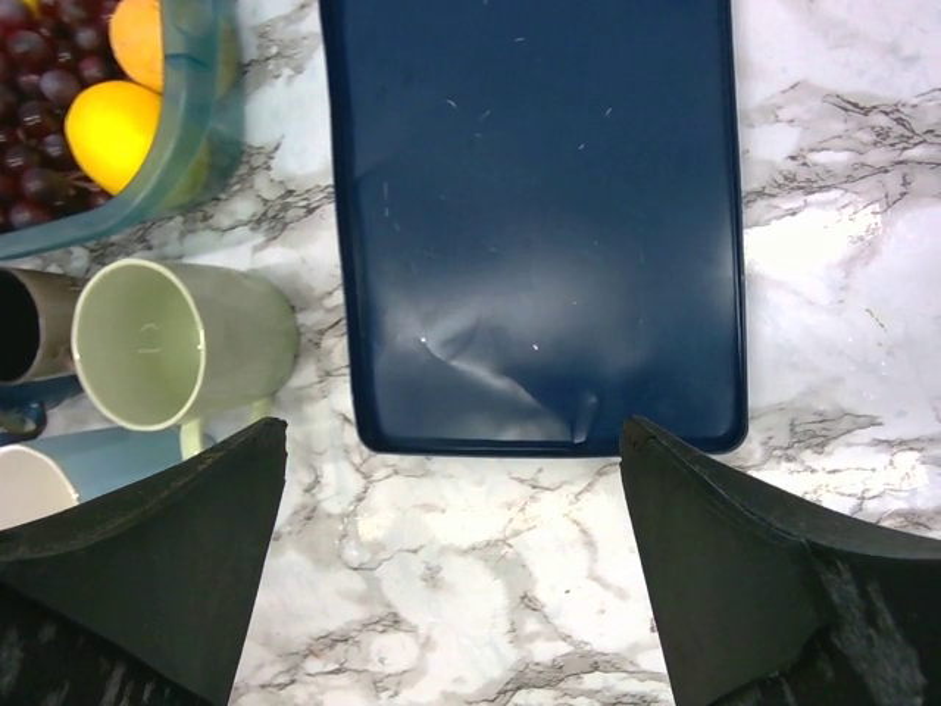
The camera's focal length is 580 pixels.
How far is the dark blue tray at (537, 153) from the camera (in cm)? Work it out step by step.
True size ≈ 21.6 cm
Edge pixels: (340, 233), (738, 217)
Size in pixels = √((738 − 340)² + (233 − 217)²) = 398 px
Depth = focal length × true size / size in pixels = 580 × 21.6 / 398 = 31.5 cm
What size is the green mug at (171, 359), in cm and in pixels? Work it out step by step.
True size ≈ 9.5 cm
Edge pixels: (136, 430), (219, 267)
Size in pixels = √((219 − 136)² + (430 − 267)²) = 183 px
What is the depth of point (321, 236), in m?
0.352
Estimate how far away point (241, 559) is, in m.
0.120
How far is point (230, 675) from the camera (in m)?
0.114
